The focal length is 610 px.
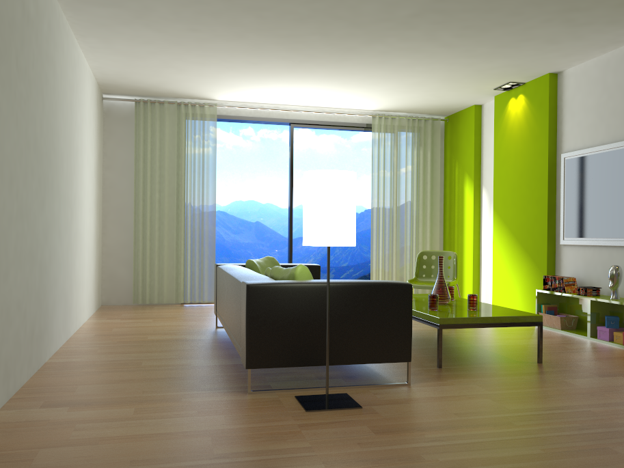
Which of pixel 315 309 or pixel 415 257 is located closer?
pixel 315 309

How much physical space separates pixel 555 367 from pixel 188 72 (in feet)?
15.2

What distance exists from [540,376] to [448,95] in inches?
171

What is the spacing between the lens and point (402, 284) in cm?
364

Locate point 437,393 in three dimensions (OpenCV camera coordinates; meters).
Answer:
(0.72, 0.92, 3.46)

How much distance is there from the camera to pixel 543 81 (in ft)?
21.0

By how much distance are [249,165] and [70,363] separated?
34.0 ft

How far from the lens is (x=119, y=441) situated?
2.63 meters

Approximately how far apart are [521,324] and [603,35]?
2664 millimetres

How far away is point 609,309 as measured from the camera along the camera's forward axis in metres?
5.40

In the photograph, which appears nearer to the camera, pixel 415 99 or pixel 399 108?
pixel 415 99

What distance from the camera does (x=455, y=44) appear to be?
544 cm

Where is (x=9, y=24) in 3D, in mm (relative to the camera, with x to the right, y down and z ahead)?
(-1594, -1105, 3234)

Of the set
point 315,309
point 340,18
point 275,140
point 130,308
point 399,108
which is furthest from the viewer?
point 275,140

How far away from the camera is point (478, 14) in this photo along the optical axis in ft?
15.4

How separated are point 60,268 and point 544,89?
16.5 feet

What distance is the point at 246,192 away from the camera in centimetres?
1429

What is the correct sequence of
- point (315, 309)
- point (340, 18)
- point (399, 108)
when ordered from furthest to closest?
point (399, 108) > point (340, 18) > point (315, 309)

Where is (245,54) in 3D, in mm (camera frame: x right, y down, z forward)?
(-643, -1721, 5851)

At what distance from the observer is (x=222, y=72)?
6.48 m

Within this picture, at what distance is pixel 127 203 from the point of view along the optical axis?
774cm

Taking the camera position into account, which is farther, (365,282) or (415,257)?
(415,257)

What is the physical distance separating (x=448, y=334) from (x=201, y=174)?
12.8 ft
